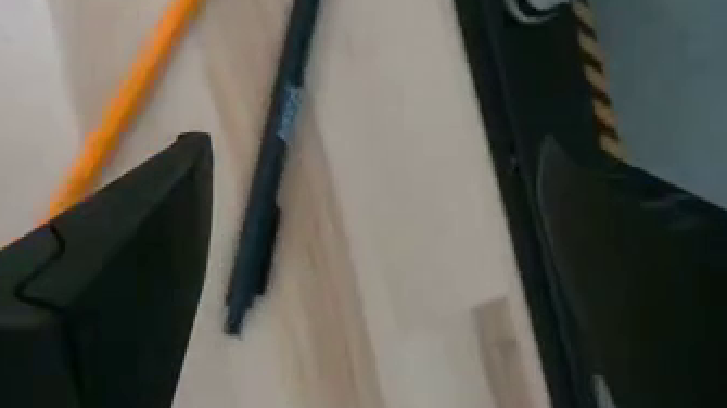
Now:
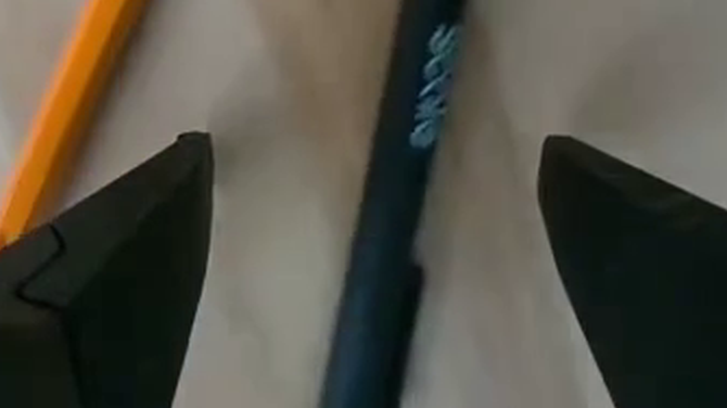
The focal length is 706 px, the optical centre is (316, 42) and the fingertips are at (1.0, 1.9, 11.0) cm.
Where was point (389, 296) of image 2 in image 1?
[265, 223]
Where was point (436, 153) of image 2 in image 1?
[288, 149]
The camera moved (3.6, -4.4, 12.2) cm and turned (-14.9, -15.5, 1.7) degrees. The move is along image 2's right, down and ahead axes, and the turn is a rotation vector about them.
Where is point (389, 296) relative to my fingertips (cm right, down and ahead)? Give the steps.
Same point in image 1: (265, 223)
Lens distortion: small
Corrected for the turn = (265, 223) rotated by (14.9, 15.5, -1.7) degrees = (460, 35)
Parallax in y = 35 − 296 = -261 px
Pixels from centre = 35 − 42 = -7 px
Depth = (focal length × move down − pixels from centre × move ahead) ÷ parallax = (706 × (-4.4) − (-7) × 12.2) ÷ (-261) = (-3106.4 − (-85.4)) ÷ (-261) = -3021 ÷ (-261) = 11.6 cm
Right of the camera = (x − centre x) × depth ÷ focal length = (389 − 316) × 11.6 ÷ 706 = 1.2 cm
Down from the camera = (y − centre y) × depth ÷ focal length = (296 − 42) × 11.6 ÷ 706 = 4.2 cm
From the fingertips = (right, down, depth) − fingertips = (1.2, 4.2, 11.6) − (1.0, 1.9, 11.0) = (0.2, 2.3, 0.6) cm
If I closed now, would that point be between the fingertips? no
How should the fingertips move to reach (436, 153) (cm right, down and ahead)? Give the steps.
Same point in image 1: (288, 149)
Lens distortion: small
Corrected for the turn = (288, 149) rotated by (14.9, 15.5, -1.7) degrees = (483, -39)
Parallax in y = -39 − 153 = -192 px
Pixels from centre = -39 − 42 = -81 px
Depth = (focal length × move down − pixels from centre × move ahead) ÷ parallax = (706 × (-4.4) − (-81) × 12.2) ÷ (-192) = (-3106.4 − (-988.2)) ÷ (-192) = -2118.2 ÷ (-192) = 11.0 cm
Right of the camera = (x − centre x) × depth ÷ focal length = (436 − 316) × 11.0 ÷ 706 = 1.9 cm
Down from the camera = (y − centre y) × depth ÷ focal length = (153 − 42) × 11.0 ÷ 706 = 1.7 cm
From the fingertips = (right, down, depth) − fingertips = (1.9, 1.7, 11.0) − (1.0, 1.9, 11.0) = (0.9, -0.2, 0.0) cm
If I closed now, would that point be between the fingertips? yes
